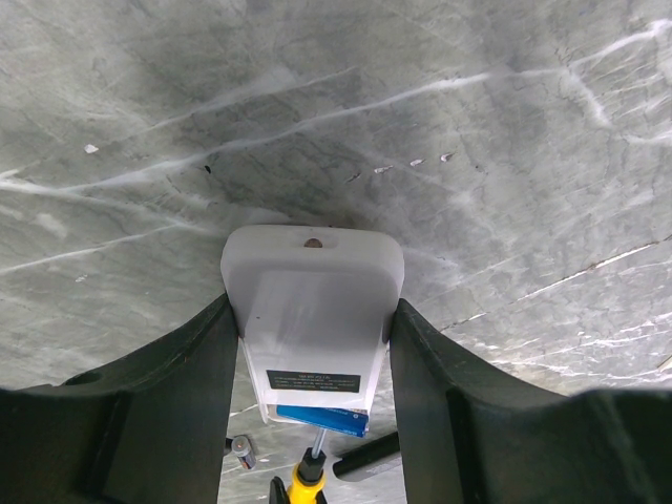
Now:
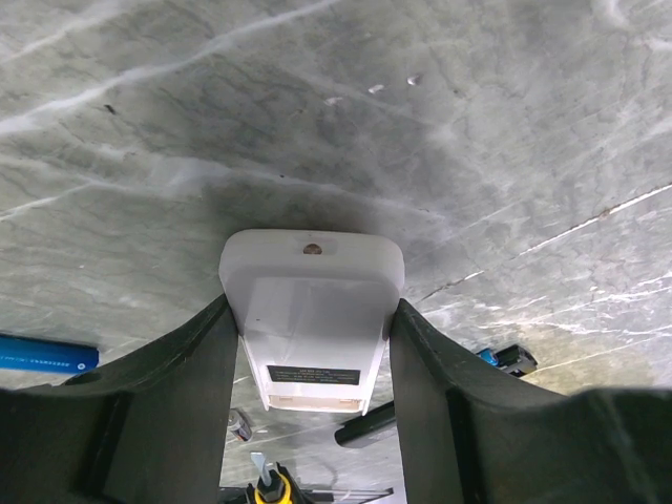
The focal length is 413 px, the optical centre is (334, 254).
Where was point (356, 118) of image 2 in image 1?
[397, 183]
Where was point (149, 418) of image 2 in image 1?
on the gripper
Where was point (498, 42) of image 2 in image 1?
[512, 133]
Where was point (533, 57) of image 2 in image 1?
[538, 144]
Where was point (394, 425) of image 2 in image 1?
[391, 459]
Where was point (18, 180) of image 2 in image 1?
[119, 219]
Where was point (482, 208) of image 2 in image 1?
[489, 258]
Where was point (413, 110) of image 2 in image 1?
[442, 179]
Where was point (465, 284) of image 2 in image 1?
[469, 324]
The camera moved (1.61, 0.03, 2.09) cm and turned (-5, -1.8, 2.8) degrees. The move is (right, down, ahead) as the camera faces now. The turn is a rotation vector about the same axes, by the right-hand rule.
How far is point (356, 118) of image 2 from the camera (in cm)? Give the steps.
Match in image 1: (397, 183)
Lens distortion: small
Corrected for the turn = (397, 183) rotated by (5, 1.8, -2.8) degrees = (407, 141)
Shift in x = 407 − 356 = 51 px
Pixels from centre = 407 − 334 = 73 px
Depth = (focal length × move right − pixels from centre × move ahead) ÷ shift = (413 × 1.61 − 73 × 2.09) ÷ 51 = (664.93 − 152.57) ÷ 51 = 512.36 ÷ 51 = 10.0 cm
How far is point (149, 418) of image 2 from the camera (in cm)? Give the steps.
Match in image 1: it moves with the camera, so can't triangulate
Depth ≈ 7.0 cm
